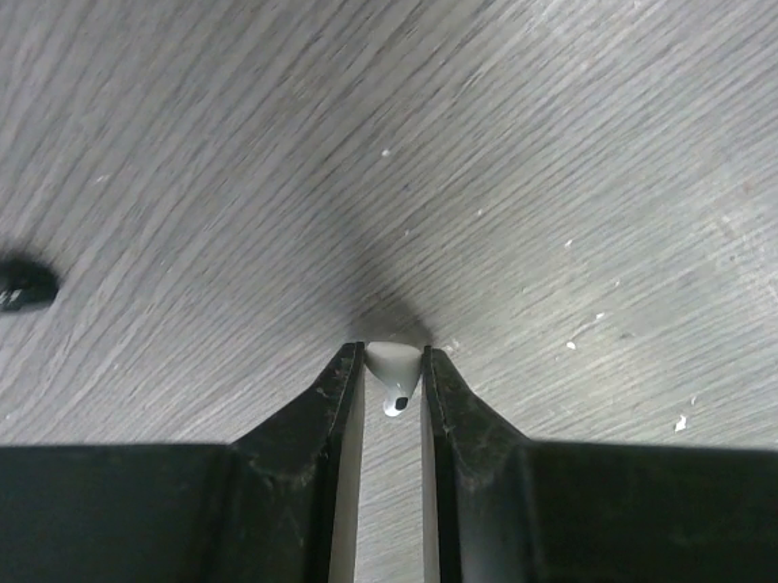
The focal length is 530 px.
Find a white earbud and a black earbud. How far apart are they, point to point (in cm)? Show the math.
White earbud: pixel (393, 361), depth ≈ 14.6 cm
Black earbud: pixel (14, 285), depth ≈ 13.1 cm
Difference across the image ≈ 9.7 cm
Depth difference = 14.6 - 13.1 = 1.5 cm
Straight-line distance = √(difference across the image² + depth difference²) = √(9.7² + 1.5²) = 9.8 cm
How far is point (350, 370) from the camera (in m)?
0.119
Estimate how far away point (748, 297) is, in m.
0.136
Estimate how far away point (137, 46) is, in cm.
9.9
